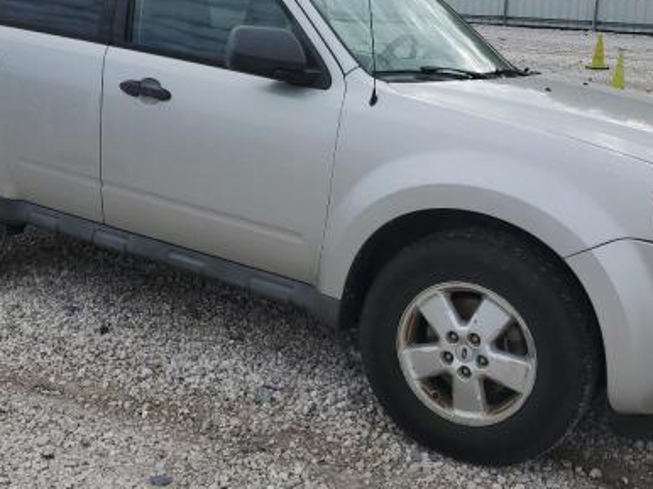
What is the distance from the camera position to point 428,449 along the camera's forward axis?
322 cm

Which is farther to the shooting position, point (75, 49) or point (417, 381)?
point (75, 49)

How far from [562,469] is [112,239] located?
6.89 feet

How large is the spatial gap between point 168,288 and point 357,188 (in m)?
1.88

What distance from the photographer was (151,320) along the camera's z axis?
431cm

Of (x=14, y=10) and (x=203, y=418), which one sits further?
(x=14, y=10)

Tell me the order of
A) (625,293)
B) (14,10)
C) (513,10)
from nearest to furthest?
1. (625,293)
2. (14,10)
3. (513,10)

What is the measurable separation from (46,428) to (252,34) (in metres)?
1.65

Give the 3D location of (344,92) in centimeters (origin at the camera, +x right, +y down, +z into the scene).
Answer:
(7, -56, 320)

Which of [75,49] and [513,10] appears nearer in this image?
[75,49]

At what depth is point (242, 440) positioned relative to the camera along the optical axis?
3.30m

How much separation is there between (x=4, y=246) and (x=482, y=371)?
2.71 meters

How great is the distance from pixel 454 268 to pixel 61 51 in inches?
82.3

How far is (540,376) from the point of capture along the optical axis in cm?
288

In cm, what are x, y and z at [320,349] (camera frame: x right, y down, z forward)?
(-3, 48, 410)

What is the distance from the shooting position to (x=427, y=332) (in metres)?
3.14

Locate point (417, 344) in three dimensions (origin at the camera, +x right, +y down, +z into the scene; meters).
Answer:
(0.32, 0.35, 3.15)

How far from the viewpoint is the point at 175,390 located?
3664mm

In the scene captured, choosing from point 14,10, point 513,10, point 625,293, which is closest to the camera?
point 625,293

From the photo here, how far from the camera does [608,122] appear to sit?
9.96 ft

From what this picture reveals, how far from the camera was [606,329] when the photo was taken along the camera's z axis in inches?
109

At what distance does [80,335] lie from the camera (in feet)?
13.5

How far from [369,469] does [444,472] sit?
259mm
